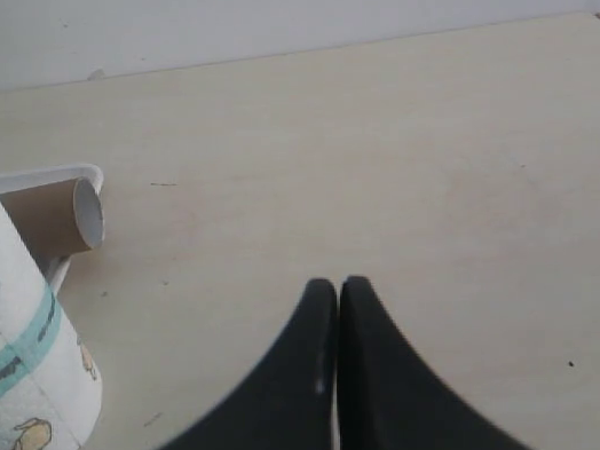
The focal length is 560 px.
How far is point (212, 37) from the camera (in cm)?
67.3
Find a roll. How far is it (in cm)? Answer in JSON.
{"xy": [39, 379], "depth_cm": 26.3}
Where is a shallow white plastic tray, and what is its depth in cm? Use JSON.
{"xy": [54, 266], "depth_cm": 39.5}
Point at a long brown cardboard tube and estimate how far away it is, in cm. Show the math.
Pixel: (57, 216)
Opposite edges: (46, 184), (61, 256)
Apparent span = √((61 − 46)² + (256 − 184)²) = 74 px
Physical span ≈ 4.9 cm
Distance from the camera = focal length × physical span ÷ apparent span = 560 × 4.9 ÷ 74 = 37.1 cm
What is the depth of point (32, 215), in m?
0.365
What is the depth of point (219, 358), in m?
0.326
